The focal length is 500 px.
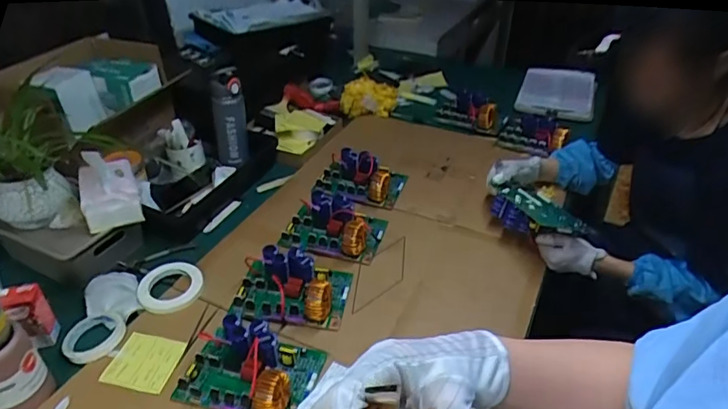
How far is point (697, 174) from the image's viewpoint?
90.7 centimetres

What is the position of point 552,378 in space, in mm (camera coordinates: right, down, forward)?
(144, 132, 384)

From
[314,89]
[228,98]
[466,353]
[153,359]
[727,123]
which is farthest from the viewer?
[314,89]

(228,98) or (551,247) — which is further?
(228,98)

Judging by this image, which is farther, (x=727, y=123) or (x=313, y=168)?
(x=313, y=168)

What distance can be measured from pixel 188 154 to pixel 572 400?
977 millimetres

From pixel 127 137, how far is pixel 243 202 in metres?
0.287

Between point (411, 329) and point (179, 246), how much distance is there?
0.491 m

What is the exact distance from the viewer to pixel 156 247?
3.281 ft

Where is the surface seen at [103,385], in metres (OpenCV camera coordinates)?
(-0.392, 0.272, 0.760)

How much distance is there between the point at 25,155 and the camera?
33.33 inches

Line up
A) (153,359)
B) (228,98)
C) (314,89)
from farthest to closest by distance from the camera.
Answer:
(314,89)
(228,98)
(153,359)

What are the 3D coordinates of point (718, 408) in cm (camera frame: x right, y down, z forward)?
(18.2, 10.5, 25.9)

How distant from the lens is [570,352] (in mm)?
407

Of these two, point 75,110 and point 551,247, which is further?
point 75,110

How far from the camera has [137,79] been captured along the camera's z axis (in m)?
1.128

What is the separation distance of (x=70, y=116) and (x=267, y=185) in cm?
44.7

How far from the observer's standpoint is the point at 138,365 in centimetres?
77.5

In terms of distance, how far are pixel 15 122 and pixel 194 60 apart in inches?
24.05

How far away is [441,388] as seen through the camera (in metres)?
0.325

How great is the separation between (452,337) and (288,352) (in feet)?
1.546

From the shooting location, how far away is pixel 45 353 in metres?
0.794

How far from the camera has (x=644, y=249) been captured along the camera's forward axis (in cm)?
97.0
